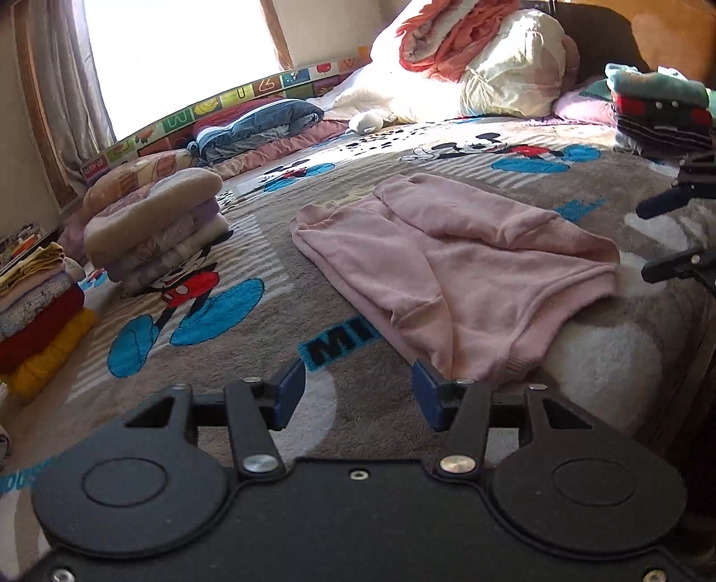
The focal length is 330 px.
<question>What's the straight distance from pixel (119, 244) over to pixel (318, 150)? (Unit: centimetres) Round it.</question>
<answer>~85 cm</answer>
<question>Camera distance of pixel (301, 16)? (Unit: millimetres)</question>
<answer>~1419 mm</answer>
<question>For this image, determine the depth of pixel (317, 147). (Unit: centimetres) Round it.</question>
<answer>~117 cm</answer>
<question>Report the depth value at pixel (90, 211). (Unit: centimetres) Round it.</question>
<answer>~107 cm</answer>
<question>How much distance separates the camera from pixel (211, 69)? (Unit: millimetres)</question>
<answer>~1389 mm</answer>
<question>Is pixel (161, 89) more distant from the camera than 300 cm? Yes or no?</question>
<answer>no</answer>
